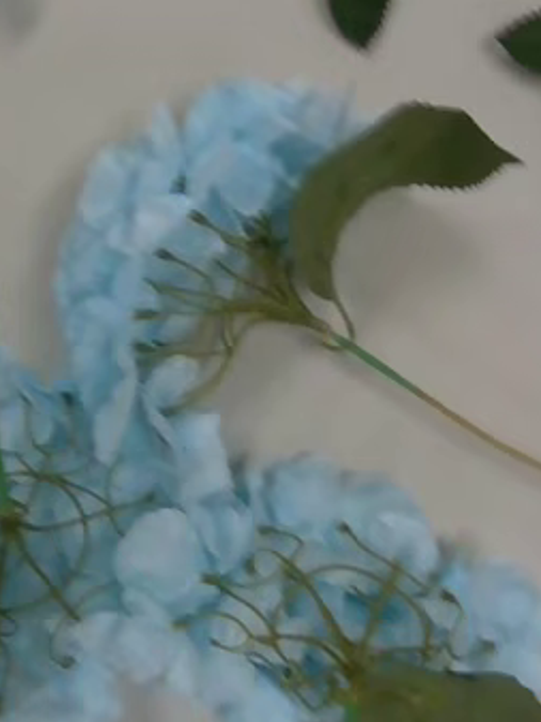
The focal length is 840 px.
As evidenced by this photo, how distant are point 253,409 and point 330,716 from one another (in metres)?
0.133

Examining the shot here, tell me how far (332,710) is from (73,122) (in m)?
0.281

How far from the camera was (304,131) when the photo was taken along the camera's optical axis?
0.304 metres

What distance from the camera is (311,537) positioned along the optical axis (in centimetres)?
35.7

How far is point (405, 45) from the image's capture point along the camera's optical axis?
1.229ft

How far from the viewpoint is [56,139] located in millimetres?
377

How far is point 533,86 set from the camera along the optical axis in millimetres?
373

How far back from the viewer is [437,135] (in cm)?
29.2

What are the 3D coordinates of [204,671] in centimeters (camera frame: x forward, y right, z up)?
(34.6, -2.8, -12.8)

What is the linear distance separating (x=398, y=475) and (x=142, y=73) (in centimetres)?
21.3

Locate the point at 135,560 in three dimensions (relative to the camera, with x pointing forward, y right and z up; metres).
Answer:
(0.319, -0.052, -0.076)

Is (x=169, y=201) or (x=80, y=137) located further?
(x=80, y=137)

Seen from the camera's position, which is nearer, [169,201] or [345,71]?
[169,201]

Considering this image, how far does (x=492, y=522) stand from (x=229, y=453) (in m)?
0.115

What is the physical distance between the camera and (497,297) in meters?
0.372

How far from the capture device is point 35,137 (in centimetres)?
37.7

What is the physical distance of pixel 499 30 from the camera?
374 millimetres

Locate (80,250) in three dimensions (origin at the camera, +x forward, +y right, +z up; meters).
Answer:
(0.325, -0.075, 0.043)

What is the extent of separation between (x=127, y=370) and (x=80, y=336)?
2.2cm

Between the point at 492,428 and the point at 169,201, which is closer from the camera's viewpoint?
the point at 169,201

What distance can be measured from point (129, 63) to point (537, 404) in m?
0.235
